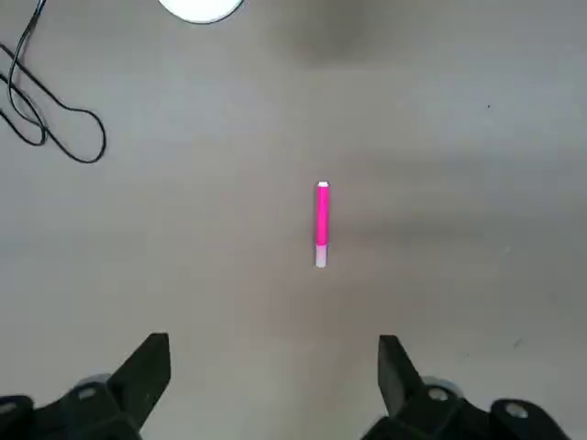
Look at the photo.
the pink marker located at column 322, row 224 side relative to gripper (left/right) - Right
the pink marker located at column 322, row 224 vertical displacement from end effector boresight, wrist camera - Up: 0.3 cm
